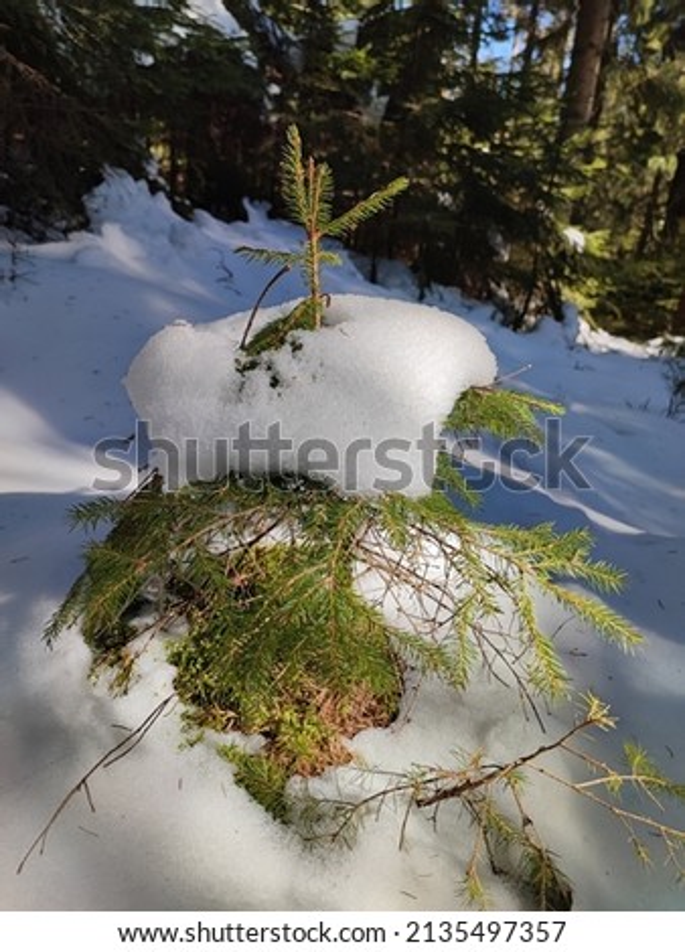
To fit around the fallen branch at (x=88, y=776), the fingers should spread 0.009 m.
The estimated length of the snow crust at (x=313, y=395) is 0.347 m.
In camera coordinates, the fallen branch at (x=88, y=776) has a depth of 0.817 m.
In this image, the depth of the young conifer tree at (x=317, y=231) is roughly 0.815 m.
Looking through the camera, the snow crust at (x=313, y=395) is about 0.790 m away.
